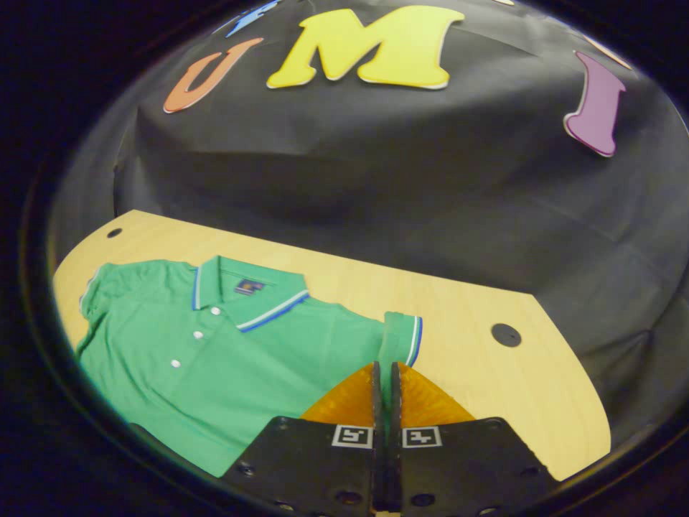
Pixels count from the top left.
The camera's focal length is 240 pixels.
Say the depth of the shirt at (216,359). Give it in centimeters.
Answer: 18.2
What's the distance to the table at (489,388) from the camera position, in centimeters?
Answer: 17.4
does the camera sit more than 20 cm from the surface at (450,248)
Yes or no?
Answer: yes
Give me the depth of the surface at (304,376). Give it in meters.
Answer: 0.183
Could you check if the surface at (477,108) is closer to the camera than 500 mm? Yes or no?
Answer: yes
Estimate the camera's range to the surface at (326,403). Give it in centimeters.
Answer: 8.6
